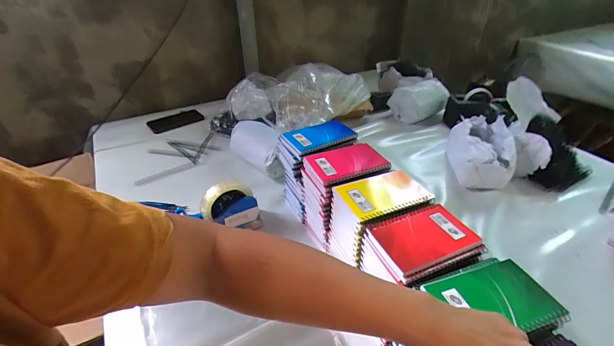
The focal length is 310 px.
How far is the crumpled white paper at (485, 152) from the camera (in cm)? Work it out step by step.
Endpoints: (481, 116), (481, 189)
Real span ≈ 19.1 cm
Span in the image = 189 - 116 = 73 px
Distance from the camera = focal length × real span / span in the image = 310 × 19.1 / 73 = 81.1 cm
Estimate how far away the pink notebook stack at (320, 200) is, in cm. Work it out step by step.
Endpoints: (374, 148), (307, 229)
Real span ≈ 20.2 cm
Span in the image = √((374 - 307)² + (229 - 148)²) = 105 px
Distance from the camera = focal length × real span / span in the image = 310 × 20.2 / 105 = 59.6 cm
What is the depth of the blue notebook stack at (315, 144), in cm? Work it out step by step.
Endpoints: (350, 128), (292, 210)
Real span ≈ 21.5 cm
Span in the image = √((350 - 292)² + (210 - 128)²) = 100 px
Distance from the camera = focal length × real span / span in the image = 310 × 21.5 / 100 = 66.7 cm
